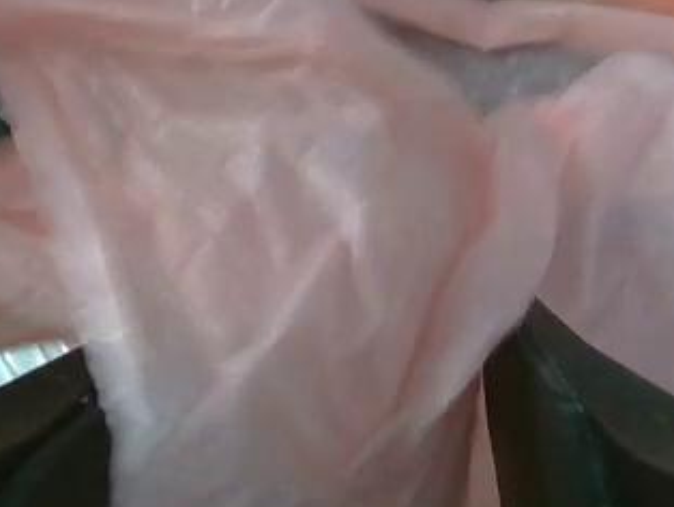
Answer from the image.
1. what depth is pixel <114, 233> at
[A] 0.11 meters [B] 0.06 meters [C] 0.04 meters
[A] 0.11 meters
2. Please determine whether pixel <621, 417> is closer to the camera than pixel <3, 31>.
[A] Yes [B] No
[A] Yes
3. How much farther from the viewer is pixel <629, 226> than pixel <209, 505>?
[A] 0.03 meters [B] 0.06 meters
[B] 0.06 meters
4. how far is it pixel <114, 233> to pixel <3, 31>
0.03 meters
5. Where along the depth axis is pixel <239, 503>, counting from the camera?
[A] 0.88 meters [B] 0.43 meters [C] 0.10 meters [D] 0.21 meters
[C] 0.10 meters
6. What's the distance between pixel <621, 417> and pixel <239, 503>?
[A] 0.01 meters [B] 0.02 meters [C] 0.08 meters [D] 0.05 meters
[D] 0.05 meters
